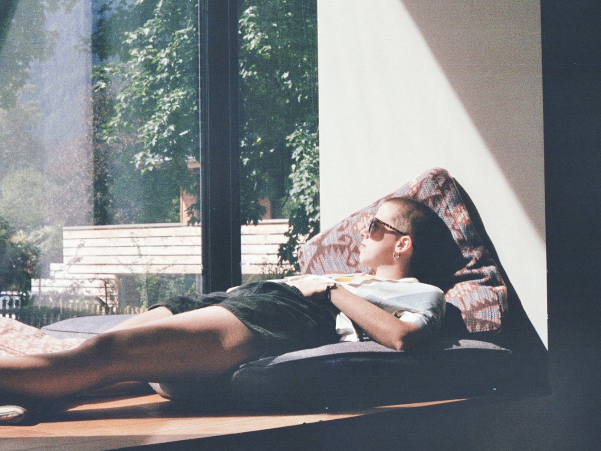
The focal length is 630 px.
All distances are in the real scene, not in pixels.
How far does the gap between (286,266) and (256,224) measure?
0.90ft

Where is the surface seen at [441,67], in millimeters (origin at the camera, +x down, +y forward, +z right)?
(-579, 2301, 515)

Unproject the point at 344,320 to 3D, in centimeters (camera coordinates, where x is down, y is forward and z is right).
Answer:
(24, 161, 11)

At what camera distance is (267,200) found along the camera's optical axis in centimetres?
309

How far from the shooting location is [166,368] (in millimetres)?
1318

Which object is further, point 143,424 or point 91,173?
point 91,173

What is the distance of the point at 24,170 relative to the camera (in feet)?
8.56

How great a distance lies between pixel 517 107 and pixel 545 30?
238 mm

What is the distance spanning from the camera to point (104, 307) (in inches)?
113

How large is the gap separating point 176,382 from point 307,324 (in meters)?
0.34

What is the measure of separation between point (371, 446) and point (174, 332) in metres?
0.48

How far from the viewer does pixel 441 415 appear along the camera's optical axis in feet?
4.71

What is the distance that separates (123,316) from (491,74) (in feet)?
4.85

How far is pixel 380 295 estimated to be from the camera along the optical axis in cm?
161

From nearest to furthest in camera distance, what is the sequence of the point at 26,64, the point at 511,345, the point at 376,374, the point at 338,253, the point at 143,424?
the point at 143,424, the point at 376,374, the point at 511,345, the point at 338,253, the point at 26,64

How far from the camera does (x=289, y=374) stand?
4.41 ft

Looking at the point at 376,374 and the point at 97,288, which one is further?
the point at 97,288

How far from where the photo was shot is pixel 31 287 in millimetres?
2677

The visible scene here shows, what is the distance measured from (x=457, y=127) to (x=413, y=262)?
1.97ft

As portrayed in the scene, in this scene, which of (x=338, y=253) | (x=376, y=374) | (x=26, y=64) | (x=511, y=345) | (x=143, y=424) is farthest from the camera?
(x=26, y=64)

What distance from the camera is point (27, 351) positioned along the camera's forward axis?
1.52 meters

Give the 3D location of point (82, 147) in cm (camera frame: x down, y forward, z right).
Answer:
(-35, 276, -97)

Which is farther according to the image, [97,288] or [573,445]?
[97,288]
